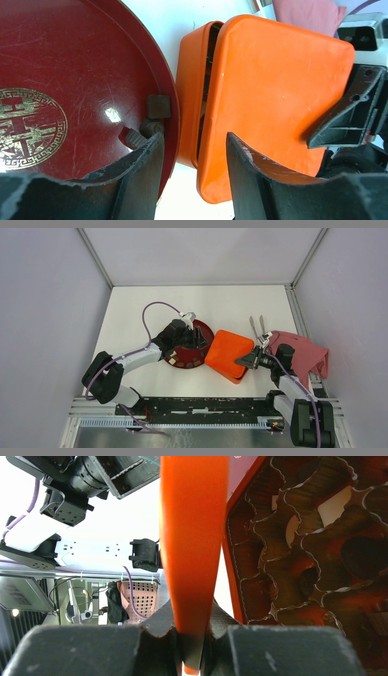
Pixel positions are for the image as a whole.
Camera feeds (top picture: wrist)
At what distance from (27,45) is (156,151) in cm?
16.3

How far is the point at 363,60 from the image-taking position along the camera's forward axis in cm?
25.3

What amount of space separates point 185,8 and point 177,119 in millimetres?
163

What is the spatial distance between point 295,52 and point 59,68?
0.753 feet

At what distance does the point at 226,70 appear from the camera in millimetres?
169

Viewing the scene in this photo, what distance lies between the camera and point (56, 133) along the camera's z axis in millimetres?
185

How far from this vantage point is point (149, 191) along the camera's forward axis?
0.318 feet

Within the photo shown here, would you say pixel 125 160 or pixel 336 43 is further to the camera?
pixel 336 43

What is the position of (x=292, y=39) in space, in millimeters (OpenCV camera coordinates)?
(91, -68, 187)

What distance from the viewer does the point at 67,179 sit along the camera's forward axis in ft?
0.62

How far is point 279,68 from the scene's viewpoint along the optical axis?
19.2 centimetres

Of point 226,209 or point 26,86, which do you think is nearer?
point 26,86

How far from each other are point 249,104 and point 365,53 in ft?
0.63

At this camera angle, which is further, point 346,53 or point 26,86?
point 346,53

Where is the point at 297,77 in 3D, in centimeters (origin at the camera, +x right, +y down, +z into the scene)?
(10.5, -3.4, 20.5)

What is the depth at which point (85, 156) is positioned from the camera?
199 millimetres

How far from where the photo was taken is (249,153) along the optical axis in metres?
0.10

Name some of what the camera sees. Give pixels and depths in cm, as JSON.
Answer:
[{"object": "orange box", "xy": [190, 91], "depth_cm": 23.5}]
